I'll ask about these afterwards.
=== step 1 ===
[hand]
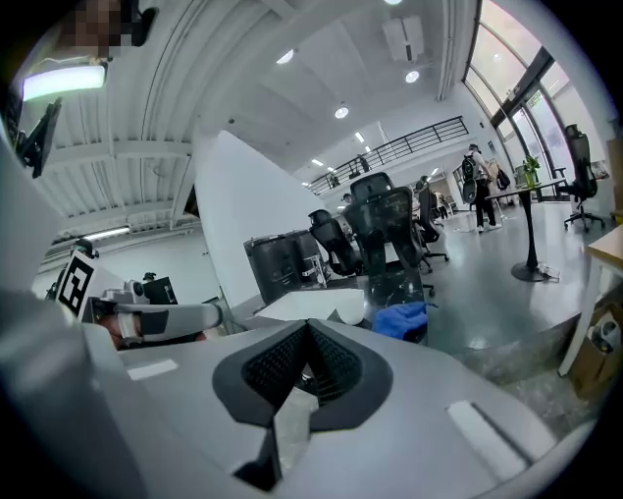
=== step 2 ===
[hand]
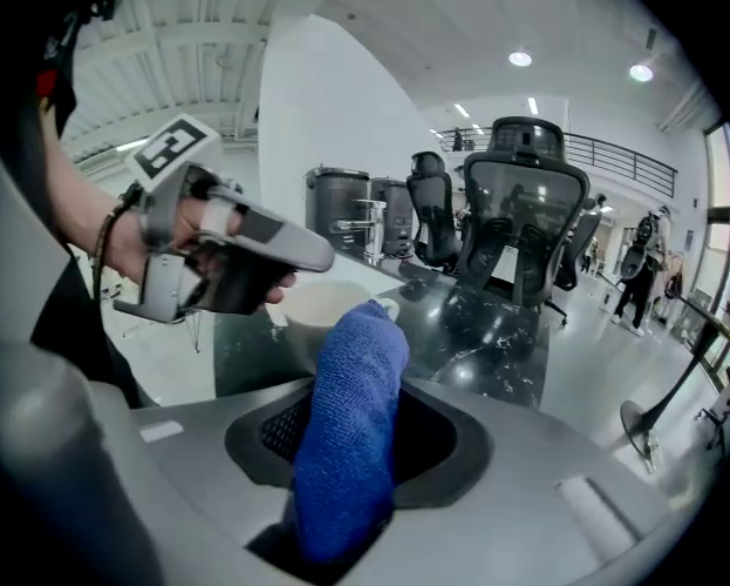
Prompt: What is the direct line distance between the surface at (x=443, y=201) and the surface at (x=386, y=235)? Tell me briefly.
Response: That's roughly 1.00 meters.

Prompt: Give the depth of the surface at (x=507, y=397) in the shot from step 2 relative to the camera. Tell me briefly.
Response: The camera is 0.14 meters from the surface at (x=507, y=397) in the shot from step 2.

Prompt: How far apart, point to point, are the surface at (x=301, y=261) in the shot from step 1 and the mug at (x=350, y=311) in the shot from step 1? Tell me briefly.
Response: Approximately 2.02 meters.

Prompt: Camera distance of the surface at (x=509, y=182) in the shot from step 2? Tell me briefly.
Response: I'd estimate 0.52 meters.

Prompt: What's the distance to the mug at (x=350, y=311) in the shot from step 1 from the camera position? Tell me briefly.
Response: I'd say 0.37 meters.

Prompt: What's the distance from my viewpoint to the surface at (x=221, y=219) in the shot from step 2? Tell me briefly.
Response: Its depth is about 0.10 meters.

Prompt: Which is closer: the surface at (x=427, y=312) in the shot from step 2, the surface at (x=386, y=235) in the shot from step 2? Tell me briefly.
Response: The closer one is the surface at (x=427, y=312) in the shot from step 2.

